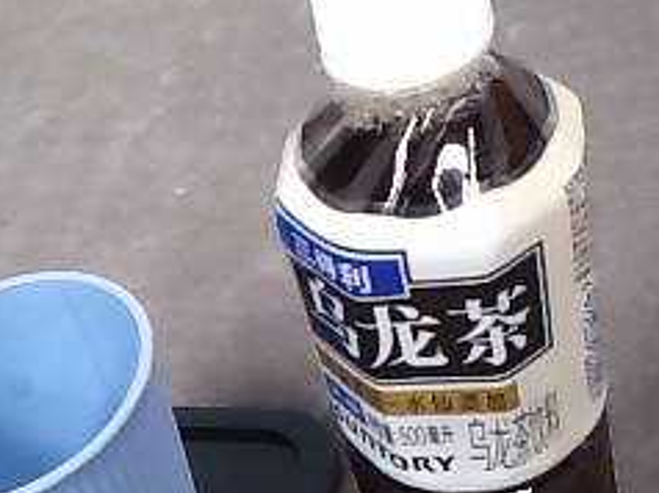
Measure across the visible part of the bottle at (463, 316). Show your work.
True span: about 5.5 cm
Opposite edges: (313, 331), (594, 303)
Apparent span = sqrt((594 - 313)^2 + (331 - 303)^2) = 282 px
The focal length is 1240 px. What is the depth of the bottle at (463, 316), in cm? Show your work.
Distance = focal length * true span / apparent span = 1240 * 5.5 / 282 = 24.2 cm
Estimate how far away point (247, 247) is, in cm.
49.9
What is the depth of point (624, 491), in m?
0.372
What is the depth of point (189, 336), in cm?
47.2
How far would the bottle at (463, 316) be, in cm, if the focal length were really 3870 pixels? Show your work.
Distance = focal length * true span / apparent span = 3870 * 5.5 / 282 = 75.5 cm
